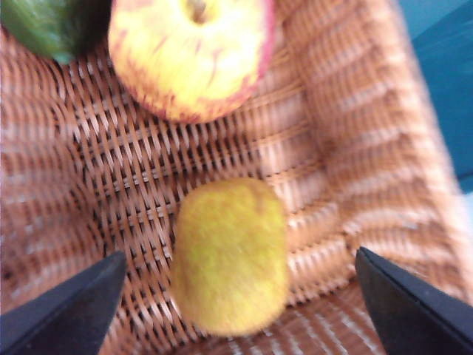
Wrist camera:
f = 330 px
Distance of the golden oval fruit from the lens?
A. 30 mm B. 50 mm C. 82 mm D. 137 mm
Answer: D. 137 mm
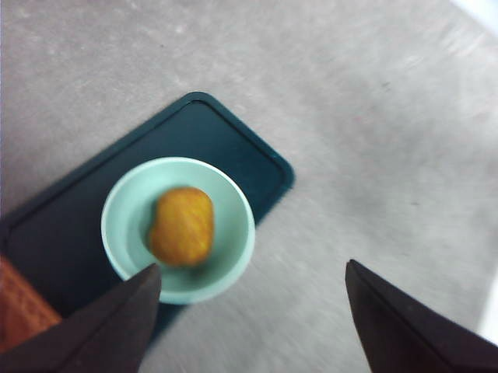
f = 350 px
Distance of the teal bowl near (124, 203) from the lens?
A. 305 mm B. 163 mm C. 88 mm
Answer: A. 305 mm
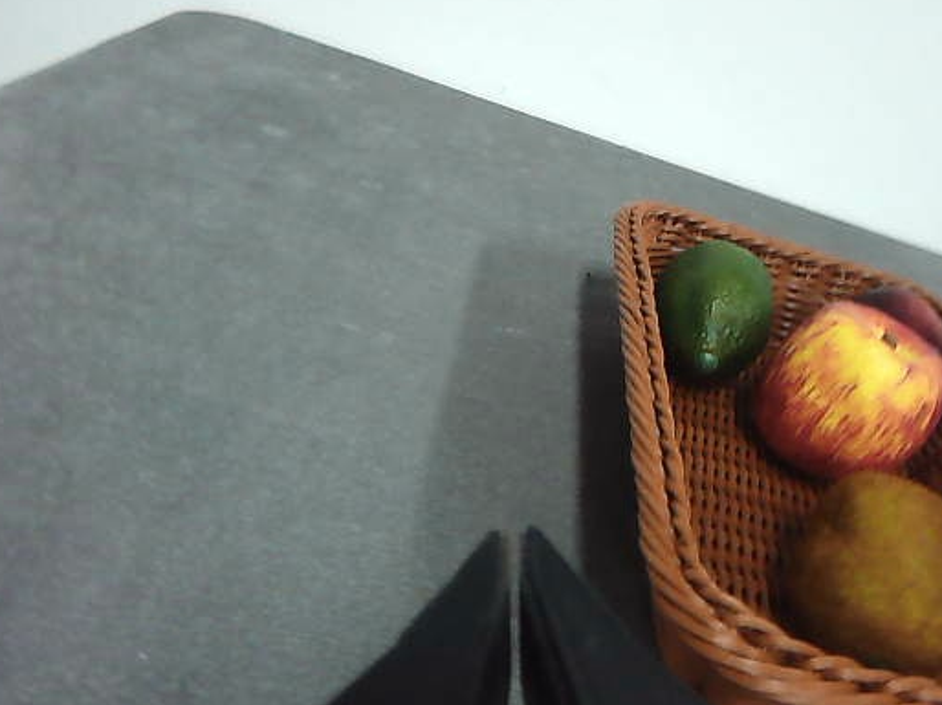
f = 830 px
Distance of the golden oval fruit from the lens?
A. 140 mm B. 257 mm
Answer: B. 257 mm
